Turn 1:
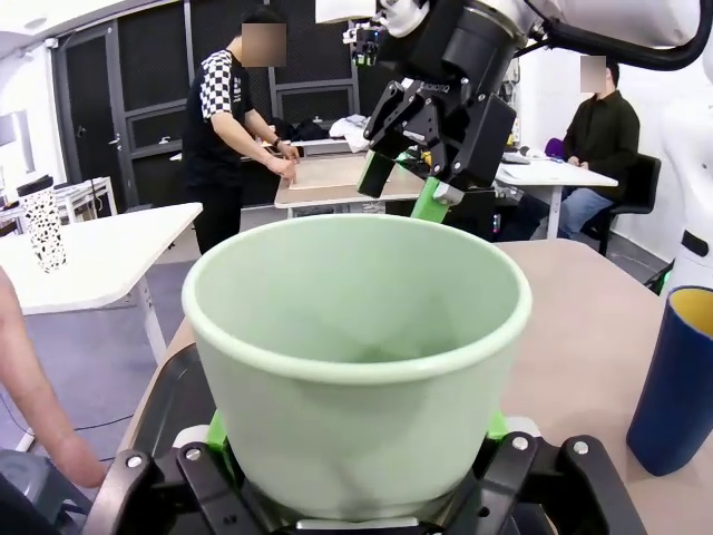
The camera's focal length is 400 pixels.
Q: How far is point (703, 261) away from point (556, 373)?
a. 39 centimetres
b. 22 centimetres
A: a
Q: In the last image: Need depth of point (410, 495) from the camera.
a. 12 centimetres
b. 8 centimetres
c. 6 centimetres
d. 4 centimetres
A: b
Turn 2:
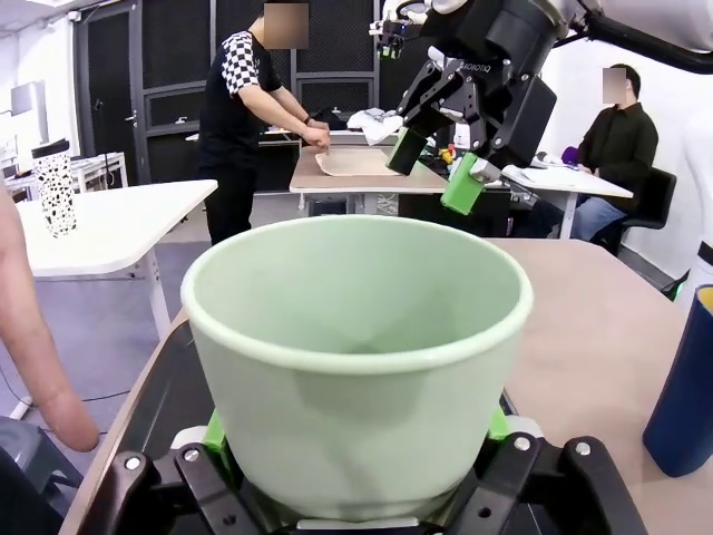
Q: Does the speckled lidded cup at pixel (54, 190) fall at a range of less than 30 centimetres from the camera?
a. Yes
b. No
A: b
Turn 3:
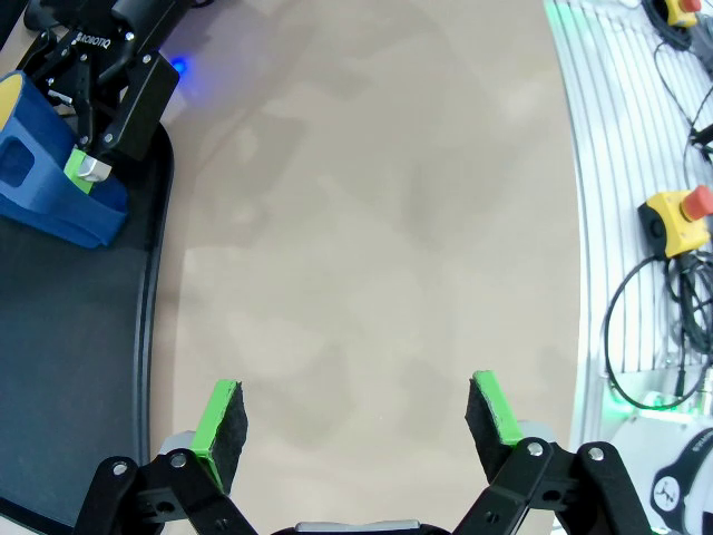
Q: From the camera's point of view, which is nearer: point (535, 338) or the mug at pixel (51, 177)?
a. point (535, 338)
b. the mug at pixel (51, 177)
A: b
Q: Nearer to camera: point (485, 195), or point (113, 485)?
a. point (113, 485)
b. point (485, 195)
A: a
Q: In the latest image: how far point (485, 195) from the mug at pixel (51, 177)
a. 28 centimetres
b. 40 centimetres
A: a
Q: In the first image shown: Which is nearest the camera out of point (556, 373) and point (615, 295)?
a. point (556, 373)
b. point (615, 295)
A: a
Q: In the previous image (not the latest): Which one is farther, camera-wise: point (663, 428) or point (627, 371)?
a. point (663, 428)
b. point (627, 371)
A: b
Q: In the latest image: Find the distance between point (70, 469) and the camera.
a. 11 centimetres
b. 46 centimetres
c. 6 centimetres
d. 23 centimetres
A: d
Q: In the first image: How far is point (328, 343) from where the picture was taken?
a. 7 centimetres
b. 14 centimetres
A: b
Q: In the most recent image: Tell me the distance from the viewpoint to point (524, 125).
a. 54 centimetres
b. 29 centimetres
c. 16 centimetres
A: b
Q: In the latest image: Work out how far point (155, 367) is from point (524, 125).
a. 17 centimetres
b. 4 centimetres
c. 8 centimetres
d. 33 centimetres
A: d
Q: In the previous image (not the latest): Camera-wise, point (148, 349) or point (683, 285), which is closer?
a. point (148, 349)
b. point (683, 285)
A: b
